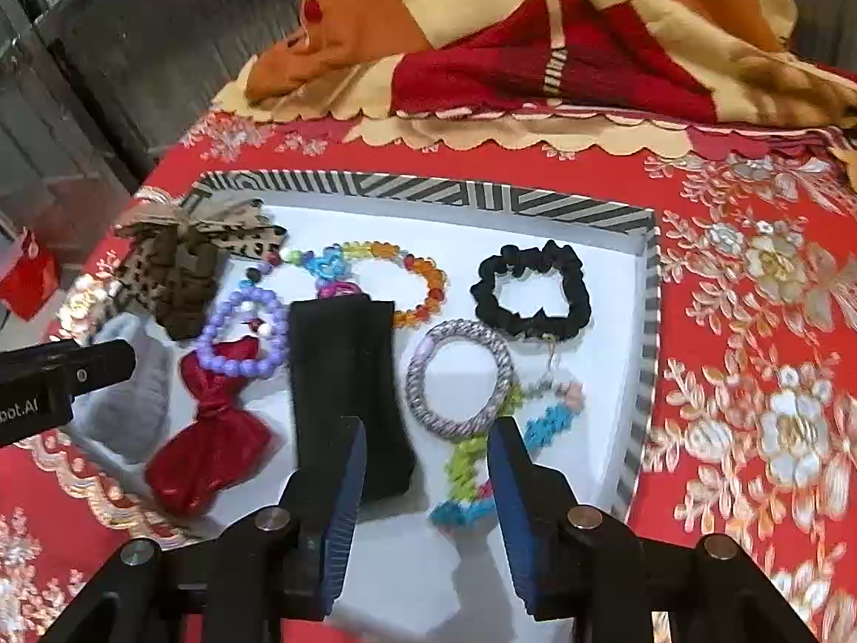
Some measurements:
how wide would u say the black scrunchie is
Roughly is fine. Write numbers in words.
fifty-nine millimetres
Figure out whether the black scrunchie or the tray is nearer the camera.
the tray
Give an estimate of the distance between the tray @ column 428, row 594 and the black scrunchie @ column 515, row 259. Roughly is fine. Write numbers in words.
one hundred seventy-three millimetres
